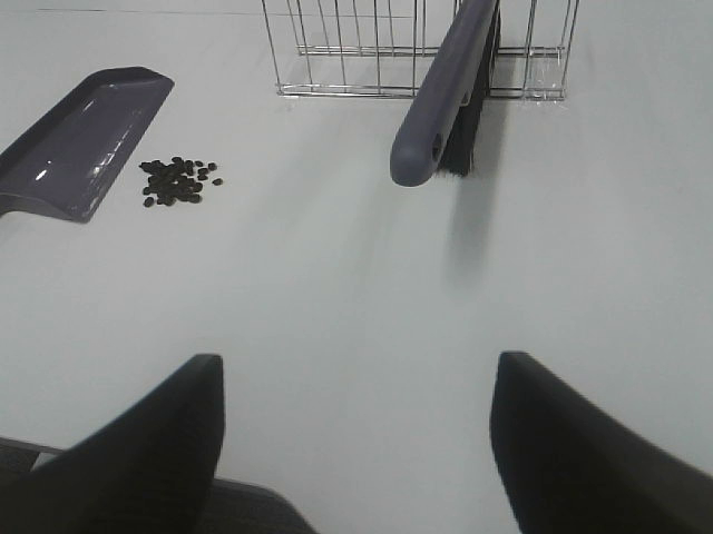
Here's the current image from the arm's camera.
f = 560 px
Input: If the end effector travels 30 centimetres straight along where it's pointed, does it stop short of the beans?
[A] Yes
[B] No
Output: A
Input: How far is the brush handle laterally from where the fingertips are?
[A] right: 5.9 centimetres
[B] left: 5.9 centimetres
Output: A
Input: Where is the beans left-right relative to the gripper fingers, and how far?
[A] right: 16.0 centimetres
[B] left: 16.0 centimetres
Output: B
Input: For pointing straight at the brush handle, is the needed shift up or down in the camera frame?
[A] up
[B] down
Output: A
